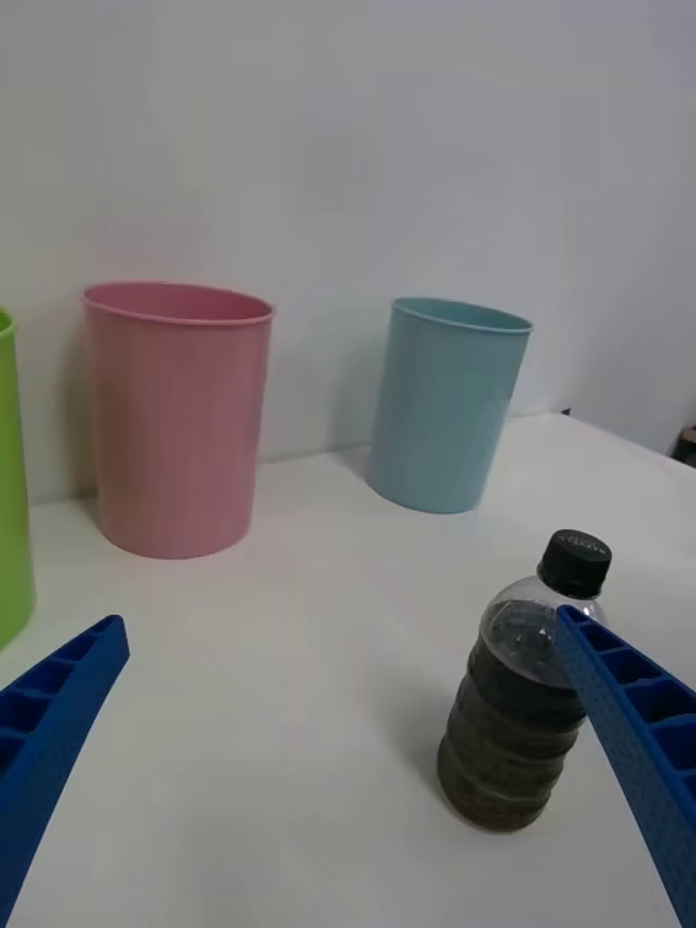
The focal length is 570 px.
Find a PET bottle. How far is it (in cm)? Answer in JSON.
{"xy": [519, 698], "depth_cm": 29.0}
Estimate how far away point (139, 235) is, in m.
0.531
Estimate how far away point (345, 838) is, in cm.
31.6
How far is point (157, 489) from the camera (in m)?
0.490
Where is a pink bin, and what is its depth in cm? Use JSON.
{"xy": [176, 415], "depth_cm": 46.3}
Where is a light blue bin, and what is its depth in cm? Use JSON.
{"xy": [442, 400], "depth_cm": 61.7}
